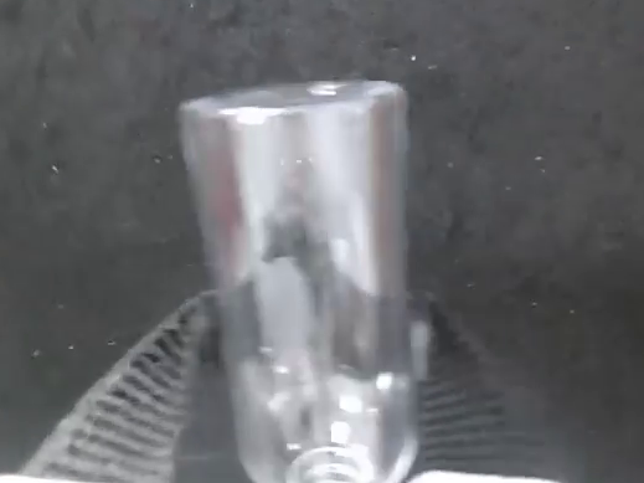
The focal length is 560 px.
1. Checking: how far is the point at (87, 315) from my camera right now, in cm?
17.7 cm.
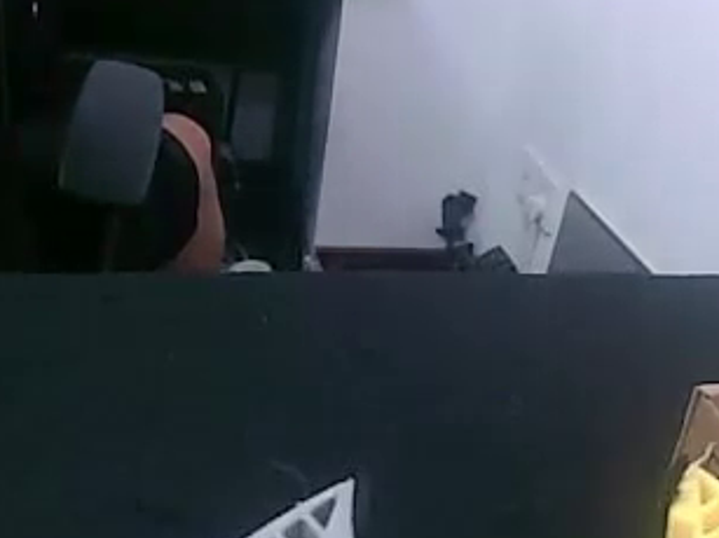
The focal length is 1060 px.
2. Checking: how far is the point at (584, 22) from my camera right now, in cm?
170.9 cm.
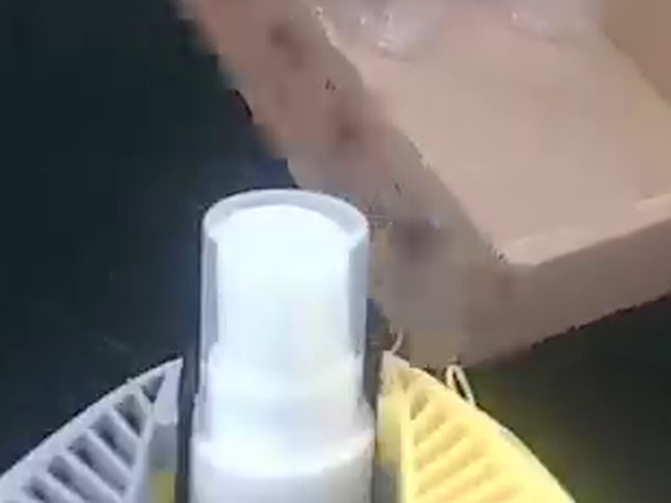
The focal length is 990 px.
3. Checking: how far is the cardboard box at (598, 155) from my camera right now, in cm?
33.4 cm.
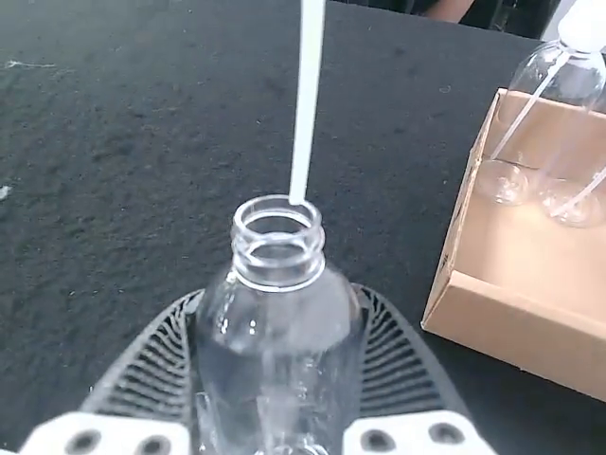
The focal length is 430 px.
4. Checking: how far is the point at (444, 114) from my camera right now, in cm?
29.2 cm.
